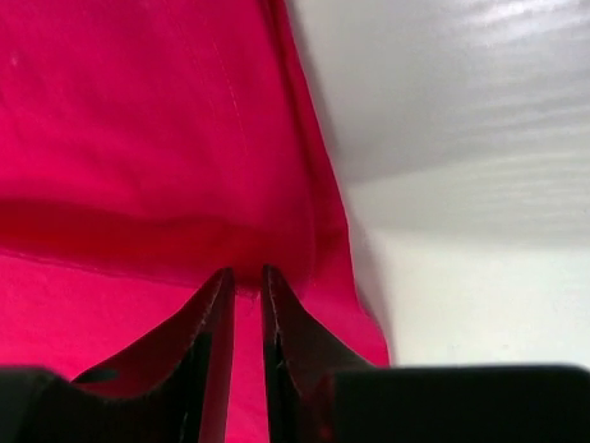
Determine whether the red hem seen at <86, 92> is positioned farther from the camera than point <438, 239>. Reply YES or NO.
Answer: NO
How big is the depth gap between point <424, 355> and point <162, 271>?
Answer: Around 3.1cm deeper.
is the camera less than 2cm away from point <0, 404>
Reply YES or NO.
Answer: NO
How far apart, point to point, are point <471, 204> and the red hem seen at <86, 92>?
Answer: That's roughly 11.8cm.
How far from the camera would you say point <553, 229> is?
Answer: Depth: 15.5cm.
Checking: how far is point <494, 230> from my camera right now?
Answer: Looks like 16.0cm.
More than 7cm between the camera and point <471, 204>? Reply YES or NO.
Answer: YES
